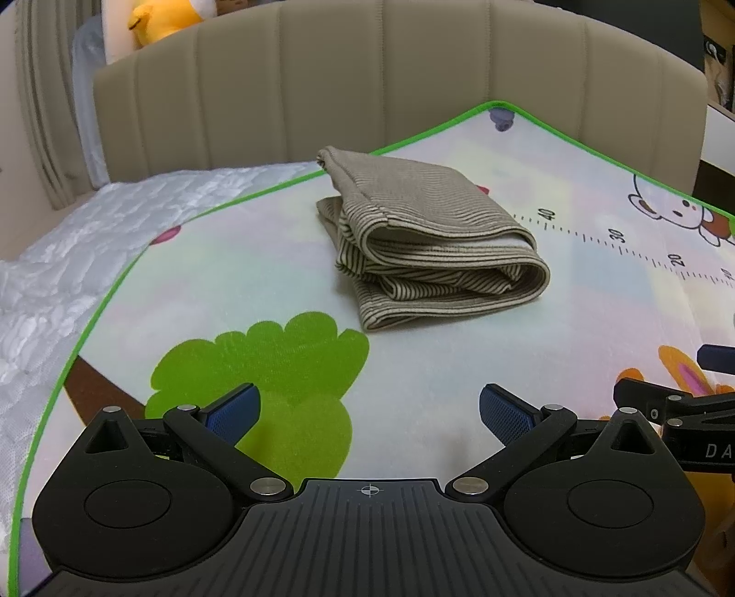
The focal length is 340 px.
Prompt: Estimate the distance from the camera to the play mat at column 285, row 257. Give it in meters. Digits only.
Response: 0.317

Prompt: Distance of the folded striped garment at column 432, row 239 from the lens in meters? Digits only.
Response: 0.228

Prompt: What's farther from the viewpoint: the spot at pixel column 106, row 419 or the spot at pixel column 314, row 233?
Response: spot at pixel column 314, row 233

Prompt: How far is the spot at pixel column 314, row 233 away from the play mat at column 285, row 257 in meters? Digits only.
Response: 0.049

